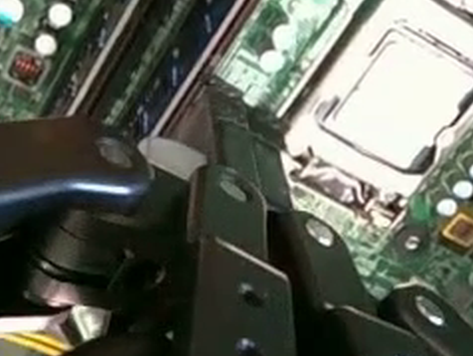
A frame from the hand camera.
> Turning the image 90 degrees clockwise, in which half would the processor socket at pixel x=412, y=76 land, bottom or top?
bottom
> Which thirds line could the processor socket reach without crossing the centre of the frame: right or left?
right
